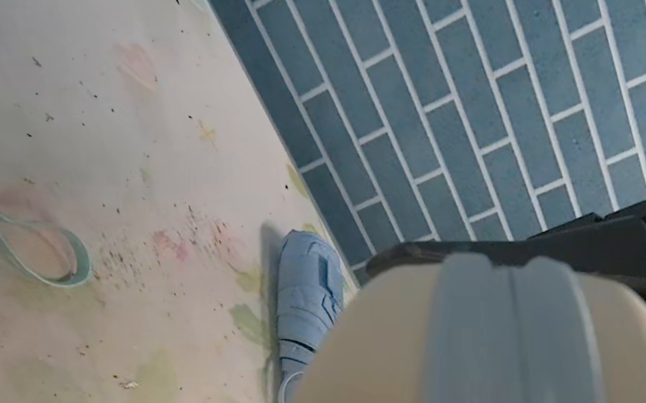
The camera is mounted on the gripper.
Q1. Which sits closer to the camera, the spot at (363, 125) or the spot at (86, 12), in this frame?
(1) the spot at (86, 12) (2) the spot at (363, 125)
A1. 1

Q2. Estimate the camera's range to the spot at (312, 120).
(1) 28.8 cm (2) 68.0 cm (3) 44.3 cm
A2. 2

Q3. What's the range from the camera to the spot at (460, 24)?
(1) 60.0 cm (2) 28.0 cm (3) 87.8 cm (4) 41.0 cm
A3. 1

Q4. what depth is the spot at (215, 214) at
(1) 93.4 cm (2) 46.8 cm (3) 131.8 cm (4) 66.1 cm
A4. 2

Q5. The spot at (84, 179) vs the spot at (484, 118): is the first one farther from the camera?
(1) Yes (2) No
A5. 2

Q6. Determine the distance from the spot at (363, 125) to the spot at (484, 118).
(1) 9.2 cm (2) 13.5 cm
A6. 2

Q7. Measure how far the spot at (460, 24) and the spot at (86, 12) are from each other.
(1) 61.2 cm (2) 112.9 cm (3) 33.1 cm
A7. 3

